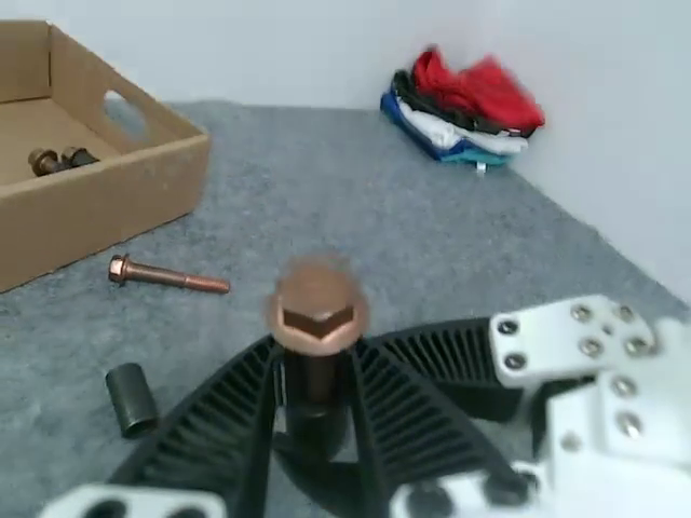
Query: Which is at less depth: the point at 473,298 or the copper bolt at pixel 315,313? Tell me briefly.
Result: The copper bolt at pixel 315,313 is closer.
Query: Say whether the point at 632,424 sits closer to the lens than the point at 214,223 does. Answer yes or no.
Result: yes
Query: am i right that the point at 614,229 is further from camera than the point at 228,319
Answer yes or no.
Result: yes
Query: Quick one: the point at 384,19 nearer the lens than the point at 464,54? Answer yes or no.
Result: yes
